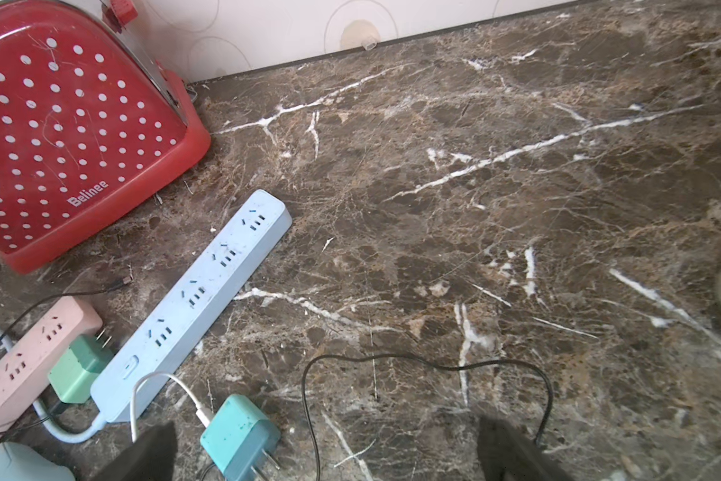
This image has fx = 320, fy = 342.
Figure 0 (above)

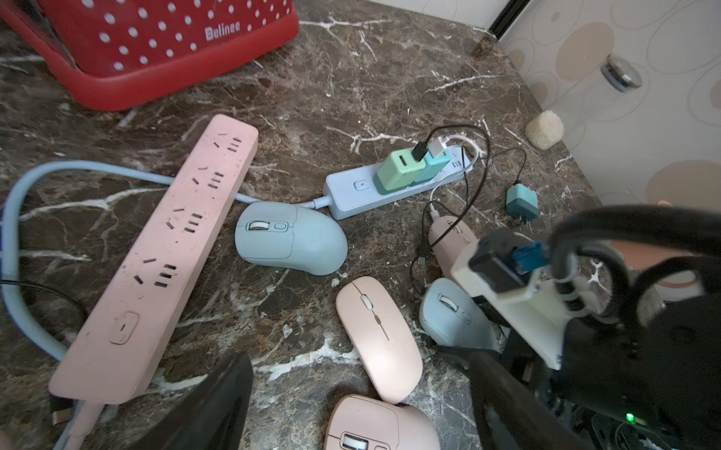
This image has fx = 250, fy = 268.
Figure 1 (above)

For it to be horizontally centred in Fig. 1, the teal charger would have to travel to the left.
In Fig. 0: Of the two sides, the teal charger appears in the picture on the left.
